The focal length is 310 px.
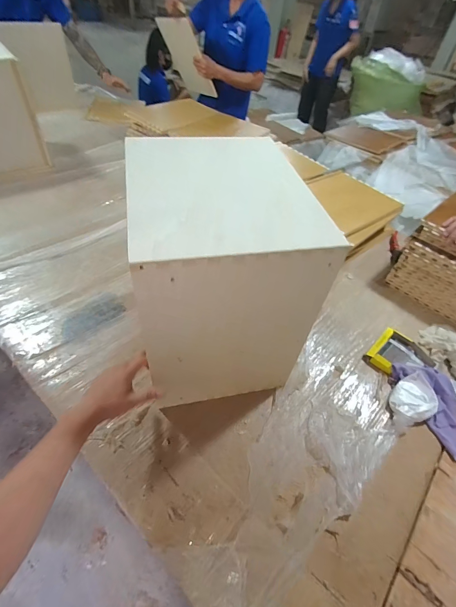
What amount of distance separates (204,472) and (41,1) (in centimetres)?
232.0

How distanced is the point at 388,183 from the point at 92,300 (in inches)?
56.51

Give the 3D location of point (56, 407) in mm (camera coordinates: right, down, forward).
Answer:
(-334, 202, 606)

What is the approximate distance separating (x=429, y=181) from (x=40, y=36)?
1906 millimetres

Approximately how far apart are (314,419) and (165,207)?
0.50m

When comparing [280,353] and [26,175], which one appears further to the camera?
[26,175]

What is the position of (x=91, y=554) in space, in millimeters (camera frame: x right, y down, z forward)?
(-462, 850, 1052)

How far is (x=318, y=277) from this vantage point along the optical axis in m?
0.43

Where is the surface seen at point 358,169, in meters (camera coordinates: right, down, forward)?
(0.687, -0.704, 1.638)

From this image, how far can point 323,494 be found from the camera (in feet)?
1.80

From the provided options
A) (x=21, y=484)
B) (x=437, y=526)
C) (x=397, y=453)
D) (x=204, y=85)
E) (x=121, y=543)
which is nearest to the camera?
(x=21, y=484)

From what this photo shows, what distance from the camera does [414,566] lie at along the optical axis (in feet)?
1.62

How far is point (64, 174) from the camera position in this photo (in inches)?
48.72

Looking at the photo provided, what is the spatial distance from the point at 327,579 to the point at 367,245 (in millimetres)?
923

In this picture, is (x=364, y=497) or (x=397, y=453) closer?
(x=364, y=497)

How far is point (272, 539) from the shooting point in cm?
50.3

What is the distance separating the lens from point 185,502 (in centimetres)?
52.7

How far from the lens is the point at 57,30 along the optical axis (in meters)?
1.46

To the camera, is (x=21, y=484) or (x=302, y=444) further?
(x=302, y=444)

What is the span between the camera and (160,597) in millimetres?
1006

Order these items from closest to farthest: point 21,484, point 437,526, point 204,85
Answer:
point 21,484, point 437,526, point 204,85

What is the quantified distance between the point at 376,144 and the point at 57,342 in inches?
70.85

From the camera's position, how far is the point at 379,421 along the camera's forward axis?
0.65m
